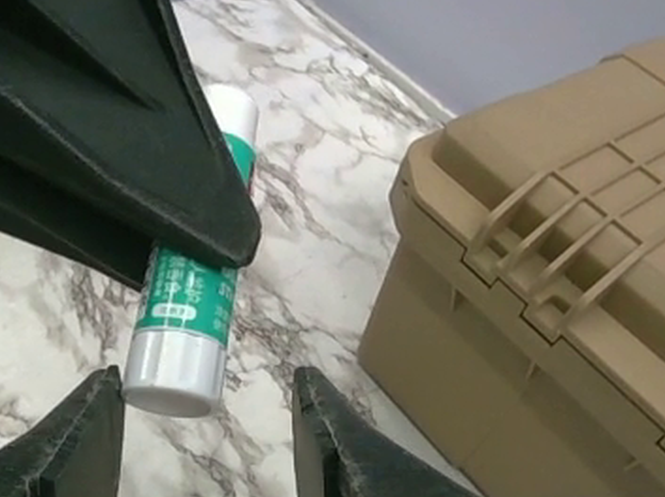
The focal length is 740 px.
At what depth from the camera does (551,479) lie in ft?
1.371

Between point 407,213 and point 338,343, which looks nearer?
point 407,213

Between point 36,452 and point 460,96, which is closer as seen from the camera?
point 36,452

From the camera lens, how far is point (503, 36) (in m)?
0.721

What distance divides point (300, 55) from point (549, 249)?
48.9cm

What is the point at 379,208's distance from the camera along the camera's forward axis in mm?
651

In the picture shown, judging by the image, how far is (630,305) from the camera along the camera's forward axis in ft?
1.112

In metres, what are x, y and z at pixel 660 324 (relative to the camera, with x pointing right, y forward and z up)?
(0.139, 0.333, -0.033)

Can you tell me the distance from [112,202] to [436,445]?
395 millimetres

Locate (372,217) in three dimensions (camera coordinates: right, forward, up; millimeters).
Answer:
(32, 639, 26)

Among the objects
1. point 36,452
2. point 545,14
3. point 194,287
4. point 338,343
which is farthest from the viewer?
point 545,14

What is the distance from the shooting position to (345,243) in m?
0.610

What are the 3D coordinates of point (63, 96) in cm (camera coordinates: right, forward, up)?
(-5.3, 14.2, 3.0)

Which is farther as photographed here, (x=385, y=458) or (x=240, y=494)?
(x=240, y=494)

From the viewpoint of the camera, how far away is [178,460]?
44.5cm

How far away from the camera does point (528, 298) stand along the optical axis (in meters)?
0.352

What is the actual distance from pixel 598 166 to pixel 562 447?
14.5cm

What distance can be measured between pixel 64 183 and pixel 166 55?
0.123 feet

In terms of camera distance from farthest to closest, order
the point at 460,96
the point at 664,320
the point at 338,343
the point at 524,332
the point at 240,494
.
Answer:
the point at 460,96 → the point at 338,343 → the point at 240,494 → the point at 524,332 → the point at 664,320

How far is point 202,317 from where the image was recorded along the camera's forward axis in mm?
142

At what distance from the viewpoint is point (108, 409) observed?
120mm

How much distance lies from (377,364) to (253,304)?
10.3 centimetres

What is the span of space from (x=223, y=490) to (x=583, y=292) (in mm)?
238
